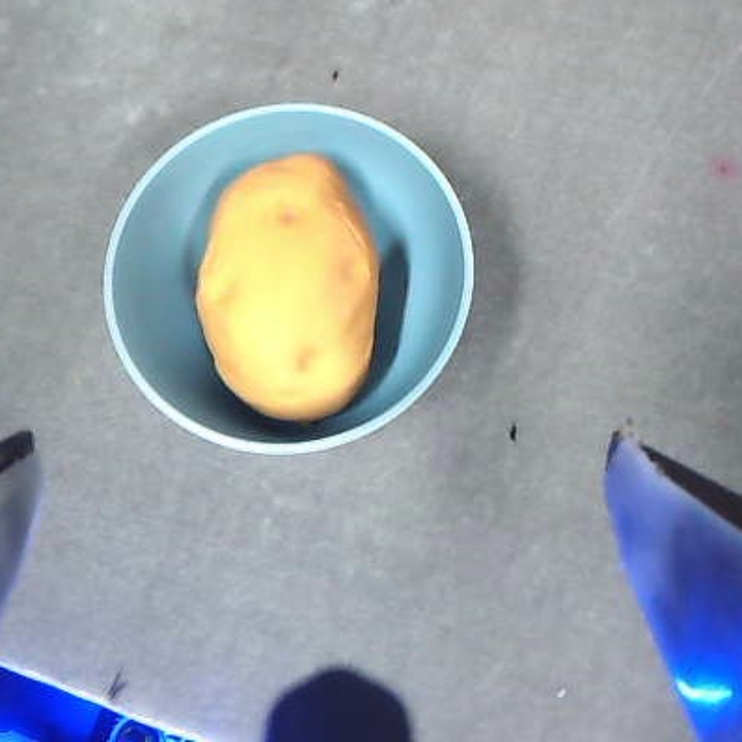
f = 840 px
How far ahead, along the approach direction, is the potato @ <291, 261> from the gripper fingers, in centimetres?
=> About 14.5 cm along the axis.
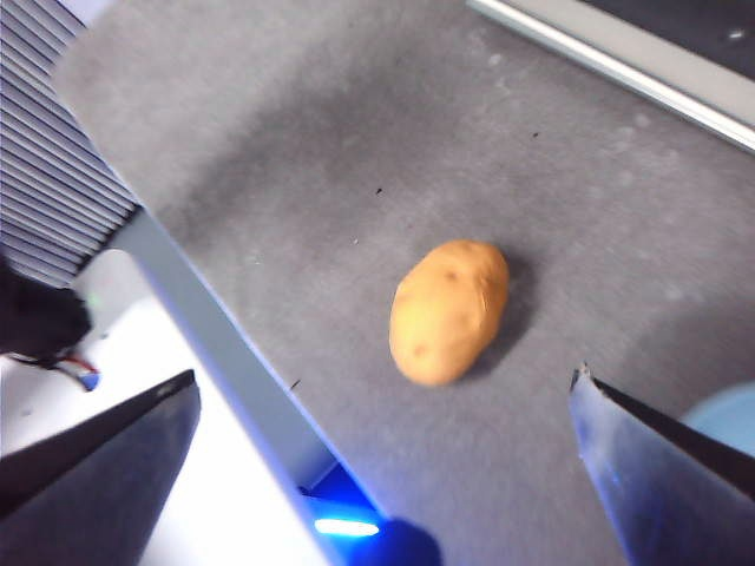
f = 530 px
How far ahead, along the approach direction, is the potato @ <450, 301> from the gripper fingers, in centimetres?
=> About 16.1 cm along the axis.
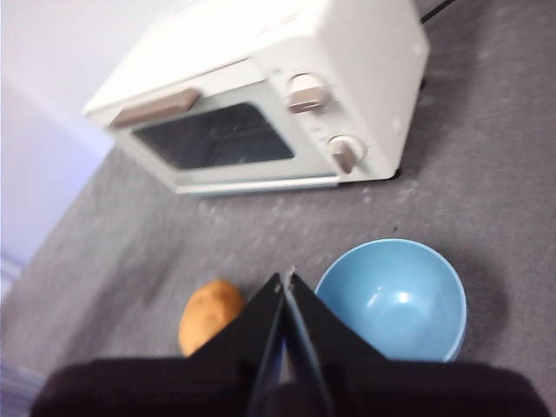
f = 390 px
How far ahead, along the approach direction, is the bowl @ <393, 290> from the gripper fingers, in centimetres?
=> About 18.4 cm along the axis.
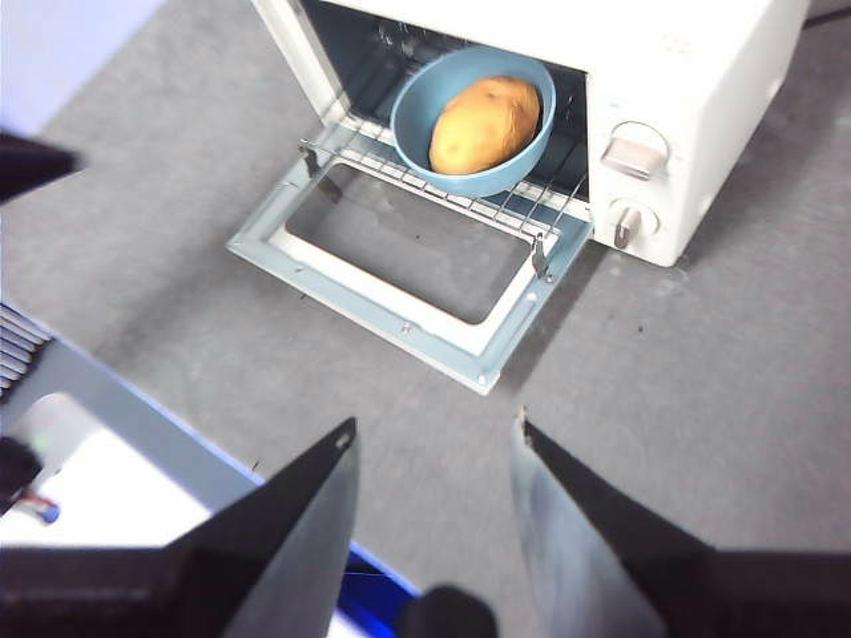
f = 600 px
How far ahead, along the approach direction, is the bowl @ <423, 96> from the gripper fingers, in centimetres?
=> About 37.5 cm along the axis.
